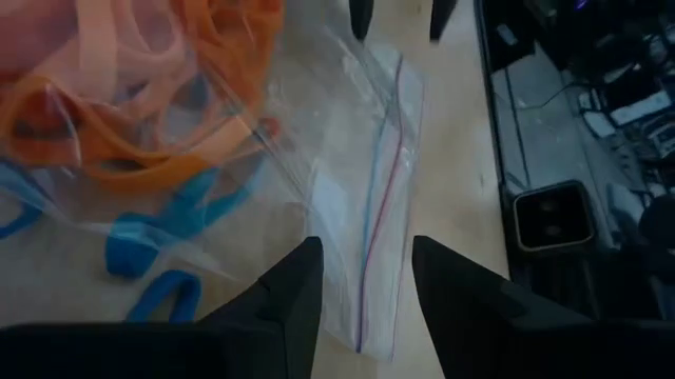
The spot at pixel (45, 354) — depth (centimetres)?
Roughly 3.5 centimetres.
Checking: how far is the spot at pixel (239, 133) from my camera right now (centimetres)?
Maybe 11.8 centimetres.
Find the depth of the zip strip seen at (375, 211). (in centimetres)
Approximately 15.8 centimetres.
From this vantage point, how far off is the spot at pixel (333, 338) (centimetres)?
Close to 12.1 centimetres.
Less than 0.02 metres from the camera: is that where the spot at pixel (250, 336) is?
no
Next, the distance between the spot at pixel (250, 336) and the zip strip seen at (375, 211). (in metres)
The distance is about 0.118 metres.
